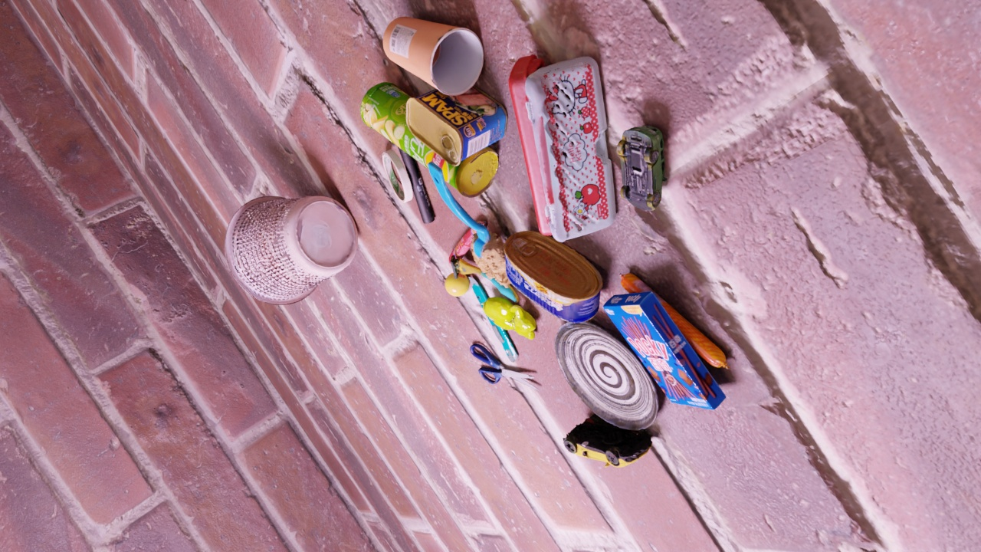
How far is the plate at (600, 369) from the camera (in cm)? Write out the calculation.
Opposite edges: (561, 326), (651, 425)
Actual size: about 18.5 cm
Size in the image = sqrt((651 - 561)^2 + (425 - 326)^2) = 134 px
Focal length: about 700 px
Distance from the camera = focal length * actual size / size in the image = 700 * 18.5 / 134 = 96.6 cm
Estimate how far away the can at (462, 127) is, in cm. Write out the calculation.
Opposite edges: (406, 122), (507, 122)
Actual size: about 12.6 cm
Size in the image = 507 - 406 = 101 px
Distance from the camera = focal length * actual size / size in the image = 700 * 12.6 / 101 = 87.3 cm
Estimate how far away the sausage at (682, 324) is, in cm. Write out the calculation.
Opposite edges: (622, 274), (727, 367)
Actual size: about 16.3 cm
Size in the image = sqrt((727 - 622)^2 + (367 - 274)^2) = 140 px
Distance from the camera = focal length * actual size / size in the image = 700 * 16.3 / 140 = 81.5 cm
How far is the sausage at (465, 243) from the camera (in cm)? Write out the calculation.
Opposite edges: (480, 220), (453, 261)
Actual size: about 7.5 cm
Size in the image = sqrt((480 - 453)^2 + (261 - 220)^2) = 49 px
Distance from the camera = focal length * actual size / size in the image = 700 * 7.5 / 49 = 107.1 cm
